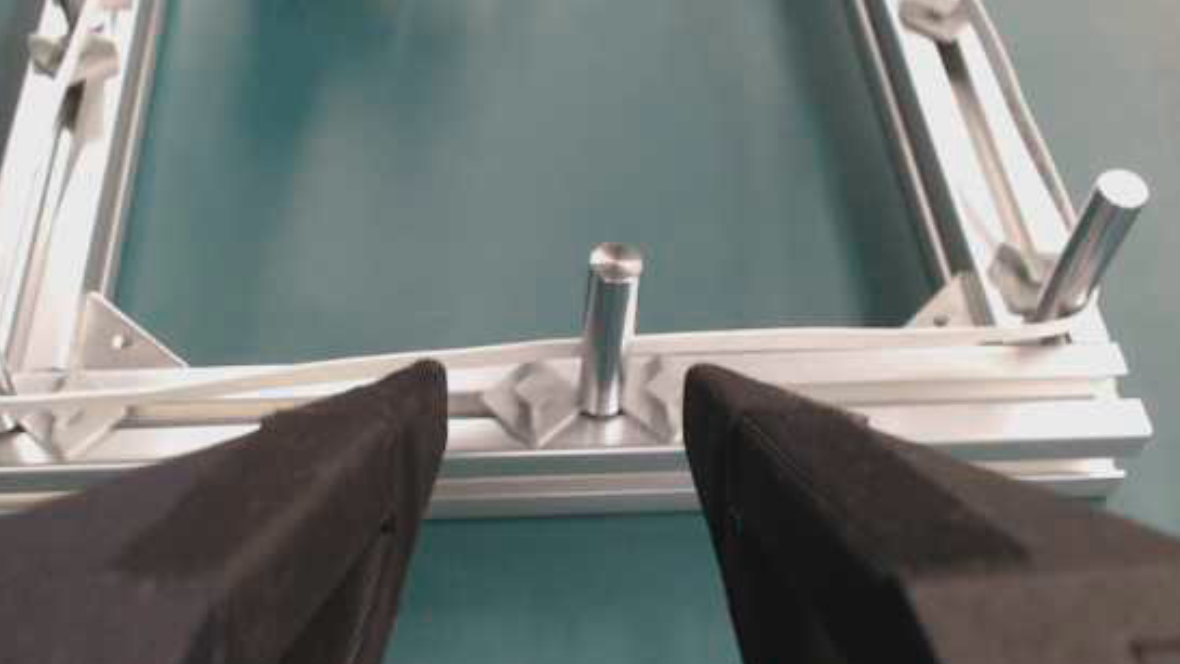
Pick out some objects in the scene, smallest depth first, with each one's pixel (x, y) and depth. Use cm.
1. metal peg: [614, 273]; 30.5 cm
2. metal peg: [1118, 195]; 31.7 cm

